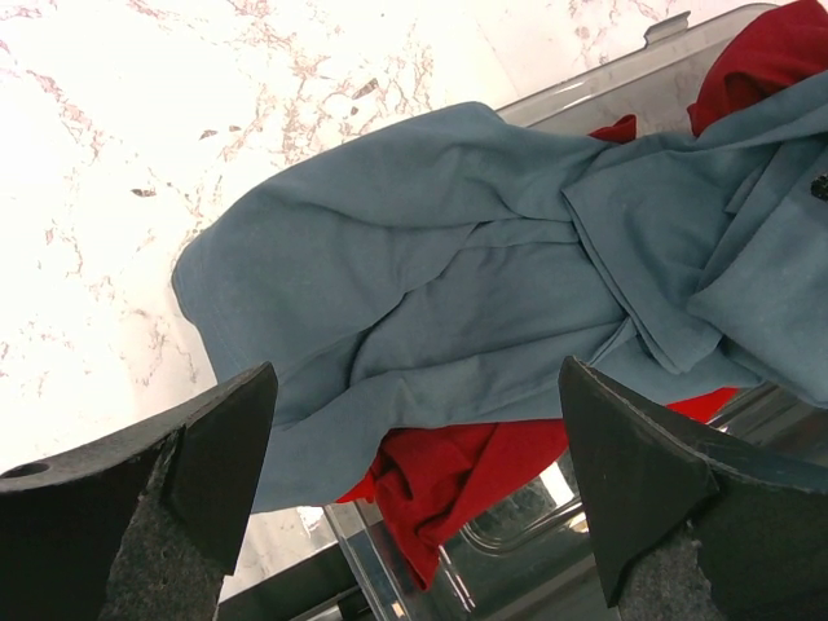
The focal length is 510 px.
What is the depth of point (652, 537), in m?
0.090
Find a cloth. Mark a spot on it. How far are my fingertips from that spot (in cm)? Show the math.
Where the fingertips would meet: pixel (415, 375), depth: about 14.9 cm
Cloth: pixel (415, 274), depth: about 33.0 cm
Forward = object depth - fingertip depth = 33.0 - 14.9 = 18.1 cm
Right of the fingertips: about -0.2 cm
Down from the fingertips: about -4.3 cm
Straight-line distance = sqrt(forward^2 + right^2 + down^2) = sqrt(18.1^2 + (-0.2)^2 + (-4.3)^2) = 18.6 cm
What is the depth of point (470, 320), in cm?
34.1
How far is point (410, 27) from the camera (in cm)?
41.5
